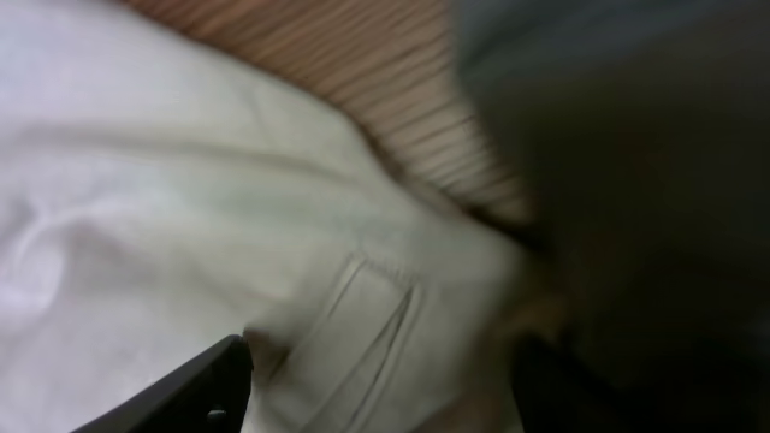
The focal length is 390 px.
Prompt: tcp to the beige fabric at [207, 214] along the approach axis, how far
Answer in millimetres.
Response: 43

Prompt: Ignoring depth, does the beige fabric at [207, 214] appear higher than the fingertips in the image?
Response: yes

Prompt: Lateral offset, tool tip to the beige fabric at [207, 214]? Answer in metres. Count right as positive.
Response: -0.056

